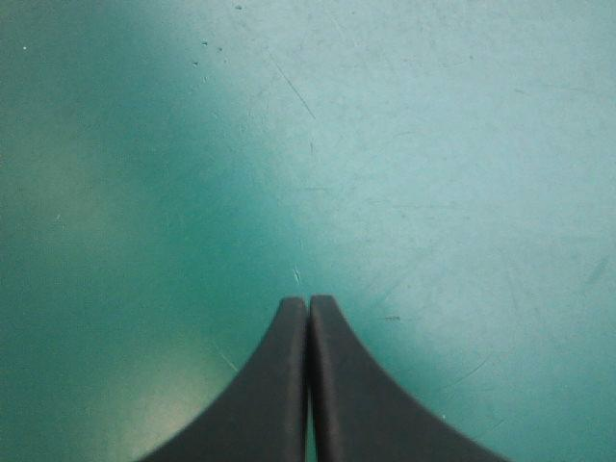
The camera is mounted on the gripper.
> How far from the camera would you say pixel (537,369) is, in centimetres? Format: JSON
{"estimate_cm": 22.1}
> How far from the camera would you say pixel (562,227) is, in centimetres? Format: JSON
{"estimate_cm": 23.1}
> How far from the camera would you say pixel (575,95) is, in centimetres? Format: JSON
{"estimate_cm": 24.2}
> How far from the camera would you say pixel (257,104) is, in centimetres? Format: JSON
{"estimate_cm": 27.0}
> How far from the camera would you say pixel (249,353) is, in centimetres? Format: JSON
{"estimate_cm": 24.3}
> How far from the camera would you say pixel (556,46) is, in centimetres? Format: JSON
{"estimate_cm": 24.9}
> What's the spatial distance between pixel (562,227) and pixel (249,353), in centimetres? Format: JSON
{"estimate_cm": 16.5}
